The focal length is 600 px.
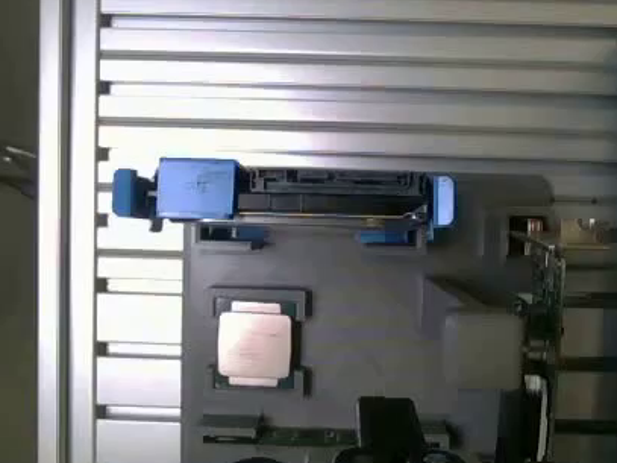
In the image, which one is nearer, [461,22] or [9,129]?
[461,22]

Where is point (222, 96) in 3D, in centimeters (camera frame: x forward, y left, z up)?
(36.7, 5.2, 8.2)

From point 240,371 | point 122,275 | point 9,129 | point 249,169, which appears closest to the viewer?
point 249,169

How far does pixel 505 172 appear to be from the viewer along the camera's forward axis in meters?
0.354

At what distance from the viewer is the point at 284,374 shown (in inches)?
13.52

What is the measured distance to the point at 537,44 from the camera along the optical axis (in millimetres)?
351

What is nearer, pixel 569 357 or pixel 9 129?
pixel 569 357

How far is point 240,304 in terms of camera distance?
0.346 meters

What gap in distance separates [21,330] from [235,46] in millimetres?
1093

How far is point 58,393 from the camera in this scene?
376 millimetres

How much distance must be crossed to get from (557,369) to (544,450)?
39 millimetres

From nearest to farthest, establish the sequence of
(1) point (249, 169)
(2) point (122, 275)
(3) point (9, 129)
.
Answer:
(1) point (249, 169) → (2) point (122, 275) → (3) point (9, 129)

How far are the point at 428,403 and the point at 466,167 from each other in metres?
0.142

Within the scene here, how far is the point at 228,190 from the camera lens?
0.664 ft

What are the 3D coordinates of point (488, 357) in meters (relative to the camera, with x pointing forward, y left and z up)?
(0.212, -0.065, -0.046)

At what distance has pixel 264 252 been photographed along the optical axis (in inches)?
14.05

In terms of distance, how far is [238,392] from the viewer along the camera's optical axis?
1.175ft

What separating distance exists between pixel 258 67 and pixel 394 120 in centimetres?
8.8

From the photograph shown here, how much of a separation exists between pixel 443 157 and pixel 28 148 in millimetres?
1111

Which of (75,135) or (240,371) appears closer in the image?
(240,371)

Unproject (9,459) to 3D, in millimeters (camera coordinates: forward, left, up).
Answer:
(1264, 630, -481)

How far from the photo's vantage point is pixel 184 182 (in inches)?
8.02

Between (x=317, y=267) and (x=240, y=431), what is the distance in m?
0.104
